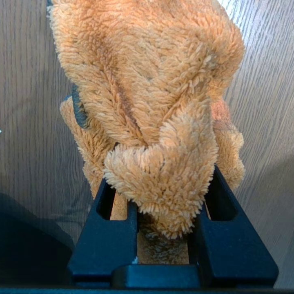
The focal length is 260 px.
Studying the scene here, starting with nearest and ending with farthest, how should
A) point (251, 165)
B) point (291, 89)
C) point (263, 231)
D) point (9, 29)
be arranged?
point (9, 29) < point (291, 89) < point (251, 165) < point (263, 231)

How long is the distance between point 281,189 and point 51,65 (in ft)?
1.558

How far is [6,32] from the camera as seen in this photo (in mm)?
377

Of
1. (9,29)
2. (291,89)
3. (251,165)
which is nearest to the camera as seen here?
(9,29)

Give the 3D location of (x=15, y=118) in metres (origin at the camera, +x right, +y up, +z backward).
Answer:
(-0.223, 0.048, -0.432)

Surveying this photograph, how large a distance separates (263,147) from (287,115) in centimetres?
6.4

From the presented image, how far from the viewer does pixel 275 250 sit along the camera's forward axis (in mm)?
592

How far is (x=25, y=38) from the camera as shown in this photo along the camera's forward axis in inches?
15.03

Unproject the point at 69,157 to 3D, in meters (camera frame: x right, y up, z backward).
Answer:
(-0.139, -0.017, -0.464)

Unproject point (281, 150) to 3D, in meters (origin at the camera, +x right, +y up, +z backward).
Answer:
(0.241, -0.007, -0.480)

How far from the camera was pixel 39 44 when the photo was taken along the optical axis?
38.6 centimetres

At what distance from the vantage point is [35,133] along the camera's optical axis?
0.445 meters

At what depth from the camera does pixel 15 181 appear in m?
0.482

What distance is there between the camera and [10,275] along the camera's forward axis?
33.9 cm

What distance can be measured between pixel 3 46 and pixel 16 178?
0.232m

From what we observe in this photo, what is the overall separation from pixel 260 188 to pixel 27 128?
0.442 meters

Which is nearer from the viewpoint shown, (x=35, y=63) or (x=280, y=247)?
(x=35, y=63)

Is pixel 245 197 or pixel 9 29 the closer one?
pixel 9 29

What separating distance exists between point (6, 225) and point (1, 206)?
0.087 metres

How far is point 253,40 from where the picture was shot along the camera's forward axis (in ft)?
1.306

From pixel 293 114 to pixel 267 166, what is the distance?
0.335ft

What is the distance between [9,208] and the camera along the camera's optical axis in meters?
0.507

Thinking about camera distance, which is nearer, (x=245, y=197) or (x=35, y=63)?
(x=35, y=63)
